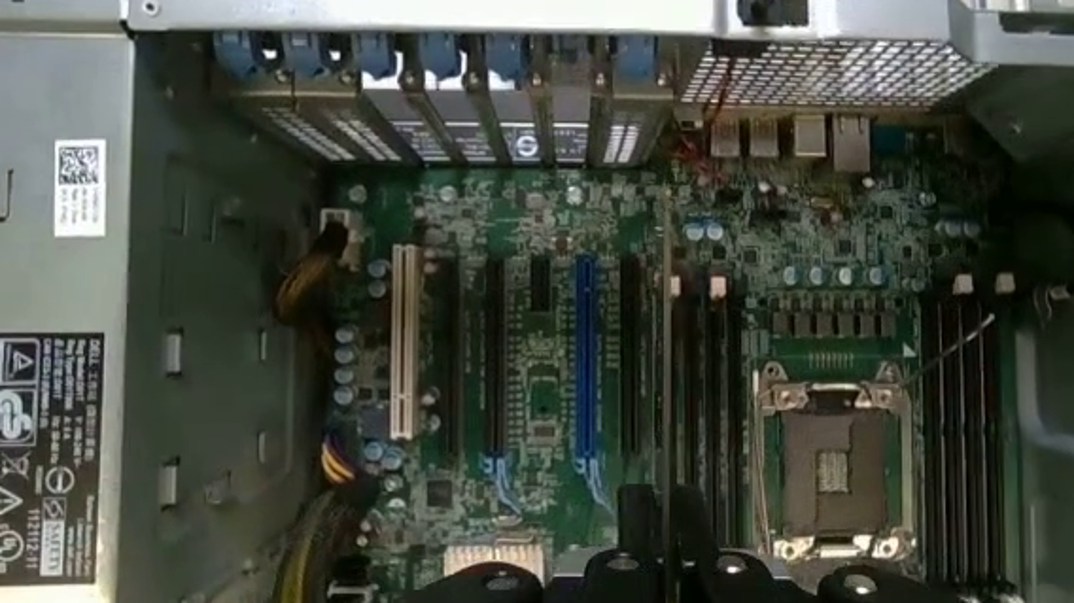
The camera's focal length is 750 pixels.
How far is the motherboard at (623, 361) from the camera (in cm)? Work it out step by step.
Real size ≈ 29.4 cm
Edges: (333, 372), (966, 350)
Size in the image = √((966 − 333)² + (372 − 350)²) = 633 px
Depth = focal length × real size ÷ size in the image = 750 × 29.4 ÷ 633 = 34.8 cm
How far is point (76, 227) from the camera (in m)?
0.20
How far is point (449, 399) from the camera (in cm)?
33.1
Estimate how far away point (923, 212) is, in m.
0.36
